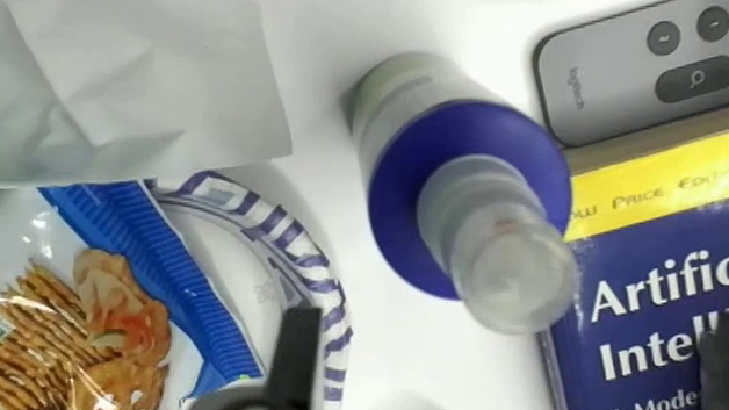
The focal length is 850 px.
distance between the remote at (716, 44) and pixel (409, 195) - 18.8 centimetres
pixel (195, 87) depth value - 27.4 centimetres
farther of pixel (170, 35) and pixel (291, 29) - pixel (291, 29)
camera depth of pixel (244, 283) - 35.2 centimetres
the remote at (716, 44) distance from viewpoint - 33.3 centimetres
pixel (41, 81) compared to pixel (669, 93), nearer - pixel (41, 81)
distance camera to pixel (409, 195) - 20.5 centimetres
